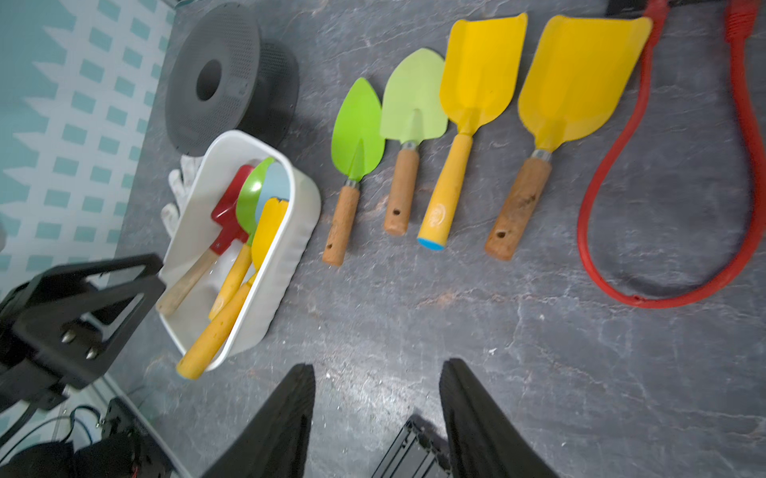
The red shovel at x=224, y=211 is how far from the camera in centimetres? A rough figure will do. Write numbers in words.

Thirty-seven centimetres.

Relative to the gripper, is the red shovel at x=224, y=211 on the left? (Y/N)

Y.

